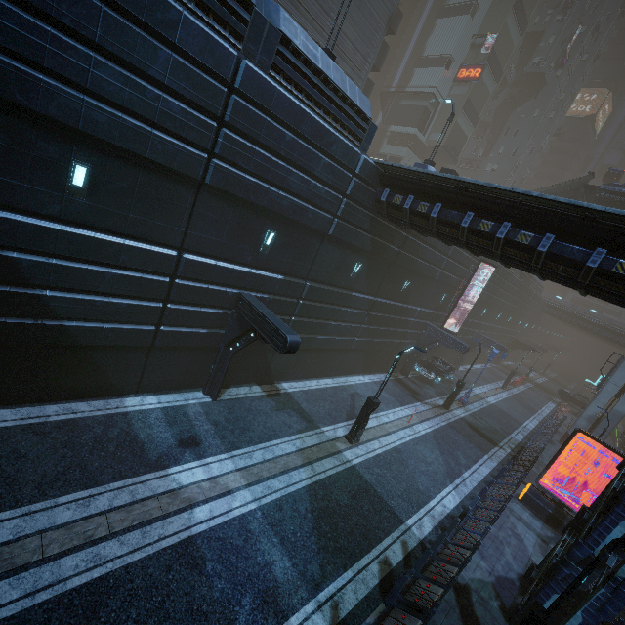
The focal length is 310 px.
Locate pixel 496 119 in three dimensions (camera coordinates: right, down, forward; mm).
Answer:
(33190, -34775, 56344)

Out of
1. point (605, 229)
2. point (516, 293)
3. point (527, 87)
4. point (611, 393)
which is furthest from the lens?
point (527, 87)

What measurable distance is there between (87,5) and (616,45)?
10310 centimetres

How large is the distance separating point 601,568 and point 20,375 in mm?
19313

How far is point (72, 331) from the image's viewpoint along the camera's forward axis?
31.0ft

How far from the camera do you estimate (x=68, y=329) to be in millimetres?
9359

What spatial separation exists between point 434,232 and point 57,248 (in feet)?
42.3

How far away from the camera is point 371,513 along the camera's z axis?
453 inches

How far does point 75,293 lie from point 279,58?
951 centimetres

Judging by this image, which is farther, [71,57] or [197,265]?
[197,265]

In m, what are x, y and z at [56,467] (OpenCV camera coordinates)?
(-6.95, 4.20, 8.48)

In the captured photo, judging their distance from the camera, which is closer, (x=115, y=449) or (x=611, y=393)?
(x=115, y=449)

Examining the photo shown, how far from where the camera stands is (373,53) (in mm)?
23516

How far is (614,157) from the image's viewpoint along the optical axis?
72.6 metres

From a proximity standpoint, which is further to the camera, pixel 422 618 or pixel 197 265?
pixel 197 265

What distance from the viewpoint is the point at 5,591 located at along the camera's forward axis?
19.8 ft

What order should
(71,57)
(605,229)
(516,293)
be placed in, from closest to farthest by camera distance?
(71,57) → (605,229) → (516,293)

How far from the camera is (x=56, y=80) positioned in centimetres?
692

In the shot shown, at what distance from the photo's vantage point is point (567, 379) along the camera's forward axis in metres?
67.2

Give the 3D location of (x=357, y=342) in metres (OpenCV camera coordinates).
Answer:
(2.93, 1.92, 20.16)

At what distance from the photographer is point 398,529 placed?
11.3 metres

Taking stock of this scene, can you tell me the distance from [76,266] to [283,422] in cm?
989

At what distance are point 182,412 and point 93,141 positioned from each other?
931 cm
